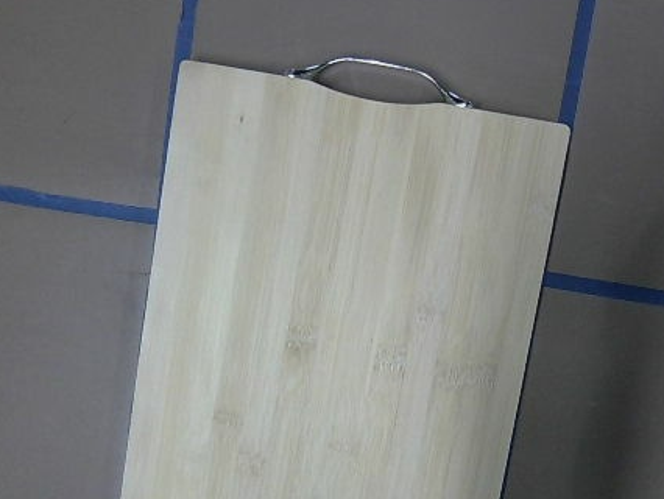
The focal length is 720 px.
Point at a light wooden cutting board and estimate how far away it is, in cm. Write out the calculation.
Location: (348, 258)
Edges: (146, 317), (521, 381)
Apparent span = sqrt((521 - 146)^2 + (381 - 317)^2) = 380 px
Actual span ≈ 24.3 cm
Distance from the camera = focal length * actual span / apparent span = 720 * 24.3 / 380 = 46.0 cm
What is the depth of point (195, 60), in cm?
45.2
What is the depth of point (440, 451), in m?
0.46
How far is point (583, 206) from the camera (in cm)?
45.0
